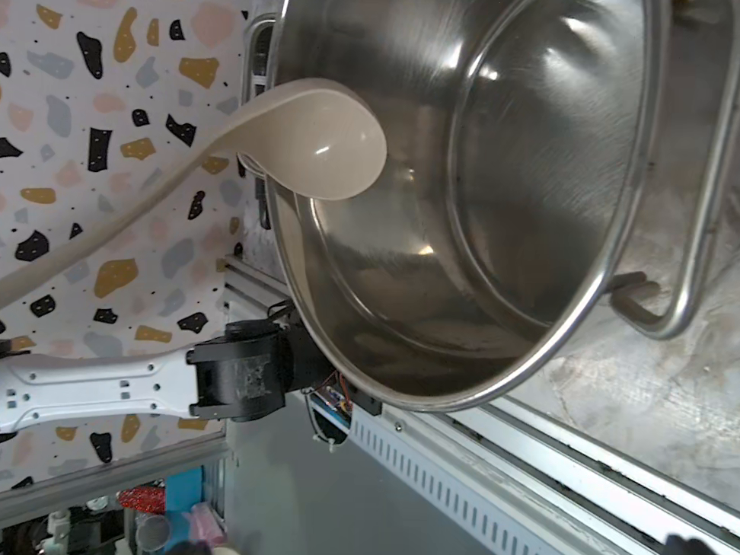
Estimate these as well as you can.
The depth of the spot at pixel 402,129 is 397 mm.
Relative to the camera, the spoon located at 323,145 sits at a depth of 292 mm.
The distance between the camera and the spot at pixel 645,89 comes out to 143 mm.
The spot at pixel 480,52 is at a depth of 393 mm.
